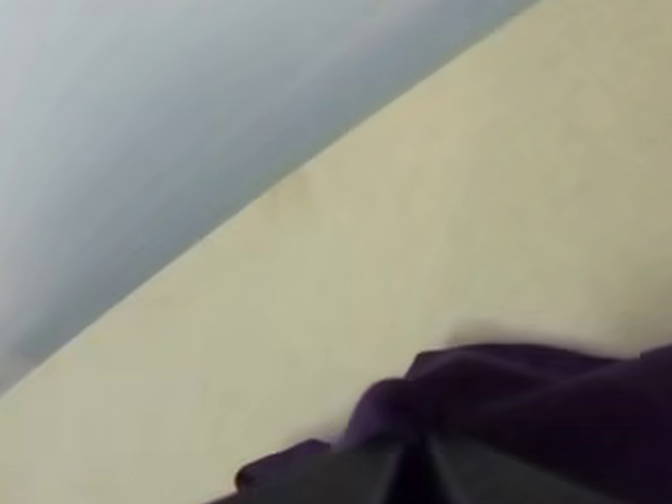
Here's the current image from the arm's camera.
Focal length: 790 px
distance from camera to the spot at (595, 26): 36.3 cm
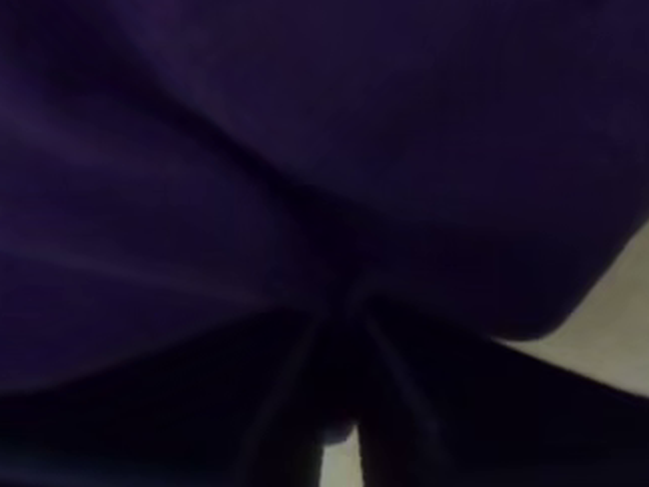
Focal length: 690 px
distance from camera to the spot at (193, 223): 12.5 cm
